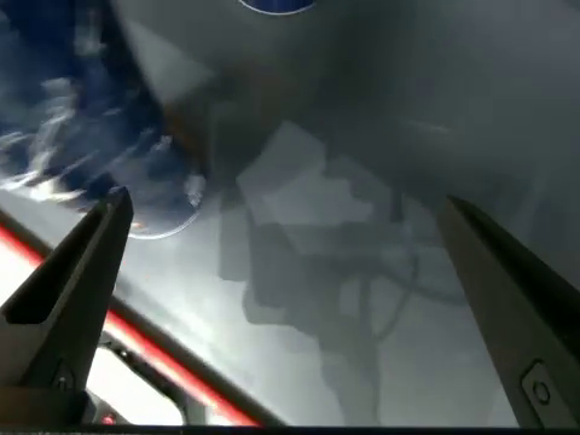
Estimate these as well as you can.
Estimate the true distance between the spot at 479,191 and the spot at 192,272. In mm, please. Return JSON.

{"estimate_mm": 173}

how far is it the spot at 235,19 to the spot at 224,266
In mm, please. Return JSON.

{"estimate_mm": 157}

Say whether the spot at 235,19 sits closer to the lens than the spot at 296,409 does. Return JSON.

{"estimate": false}

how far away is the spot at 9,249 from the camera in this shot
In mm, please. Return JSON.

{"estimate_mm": 220}

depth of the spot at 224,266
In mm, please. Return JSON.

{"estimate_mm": 225}

